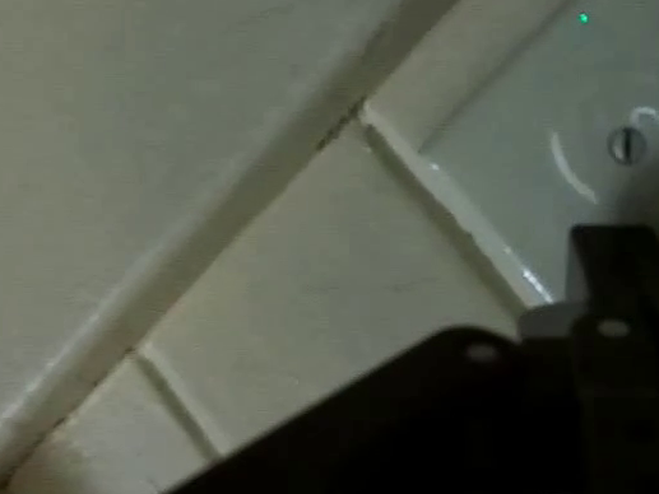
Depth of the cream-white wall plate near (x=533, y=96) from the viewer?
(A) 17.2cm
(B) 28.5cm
(A)
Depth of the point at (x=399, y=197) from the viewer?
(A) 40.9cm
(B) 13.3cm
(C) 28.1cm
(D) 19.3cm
(D)
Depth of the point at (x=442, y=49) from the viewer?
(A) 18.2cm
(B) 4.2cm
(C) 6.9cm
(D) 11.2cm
(A)
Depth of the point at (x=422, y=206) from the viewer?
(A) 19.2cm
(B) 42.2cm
(A)
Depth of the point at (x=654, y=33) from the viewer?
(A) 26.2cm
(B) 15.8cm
(B)
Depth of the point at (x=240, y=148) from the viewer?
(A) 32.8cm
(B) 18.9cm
(B)
